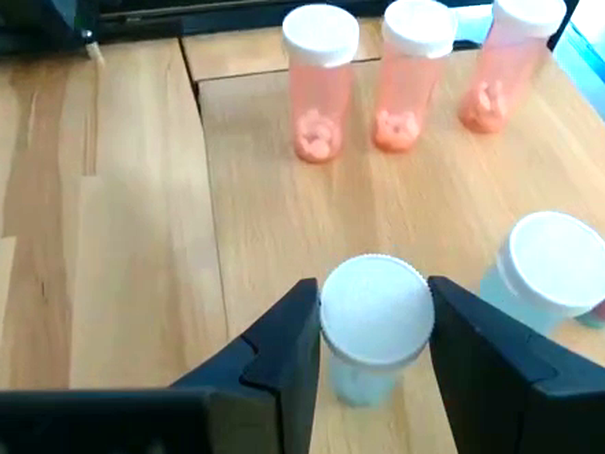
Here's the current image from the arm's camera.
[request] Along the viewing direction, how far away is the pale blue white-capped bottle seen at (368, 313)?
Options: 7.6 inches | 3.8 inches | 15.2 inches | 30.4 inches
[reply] 3.8 inches
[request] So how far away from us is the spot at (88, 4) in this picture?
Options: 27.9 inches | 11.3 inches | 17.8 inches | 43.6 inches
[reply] 17.8 inches
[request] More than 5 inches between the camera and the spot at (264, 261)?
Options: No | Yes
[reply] Yes
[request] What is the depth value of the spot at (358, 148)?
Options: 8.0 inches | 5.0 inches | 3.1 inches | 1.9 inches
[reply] 8.0 inches
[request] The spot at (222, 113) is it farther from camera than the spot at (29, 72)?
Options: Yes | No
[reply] No
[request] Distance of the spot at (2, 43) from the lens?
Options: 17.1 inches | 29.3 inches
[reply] 17.1 inches
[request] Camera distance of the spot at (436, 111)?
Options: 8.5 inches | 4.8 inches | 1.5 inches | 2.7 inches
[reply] 8.5 inches
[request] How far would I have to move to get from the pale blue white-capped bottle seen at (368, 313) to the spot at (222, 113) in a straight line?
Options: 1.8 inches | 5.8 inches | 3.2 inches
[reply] 5.8 inches
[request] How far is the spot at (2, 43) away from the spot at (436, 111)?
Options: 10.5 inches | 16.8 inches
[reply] 16.8 inches
